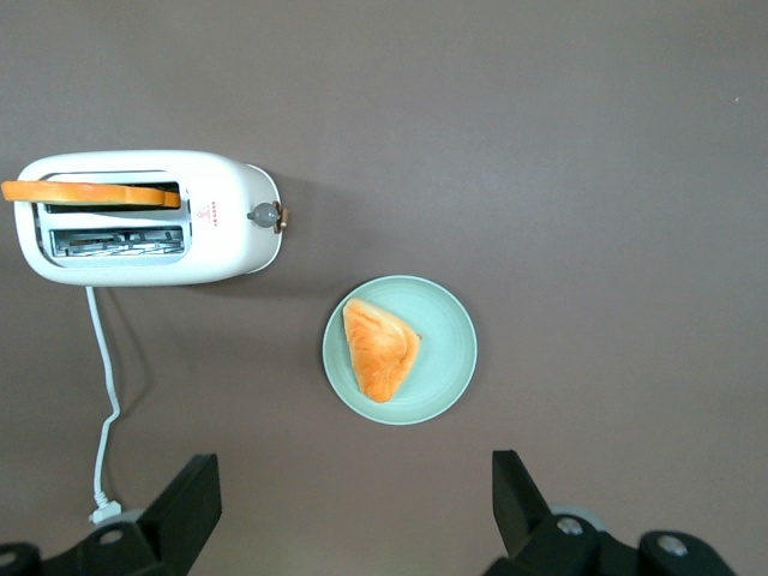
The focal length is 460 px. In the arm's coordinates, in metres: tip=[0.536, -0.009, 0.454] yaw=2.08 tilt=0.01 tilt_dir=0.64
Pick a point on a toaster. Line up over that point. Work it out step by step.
Toaster: at (222, 233)
Spot straight below the gripper: (383, 283)
Gap right in the image ~ -0.150 m
Gap up in the image ~ 0.070 m
Image right, in the arm's axes = (cos(yaw), sin(yaw)) = (cos(2.08), sin(2.08)) = (-0.487, 0.873)
Image up, in the arm's axes = (-sin(yaw), cos(yaw)) = (-0.873, -0.487)
Move = gap right * image right + gap up * image up = -0.150 * (-0.487, 0.873) + 0.070 * (-0.873, -0.487) = (0.012, -0.165) m
Goal = tip + move = (0.536, -0.009) + (0.012, -0.165) = (0.548, -0.174) m
Distance to move = sqrt(0.012**2 + (-0.165)**2) = 0.165 m
Lined up before moving (within 0.02 m)? 0.165 >= 0.02, so no
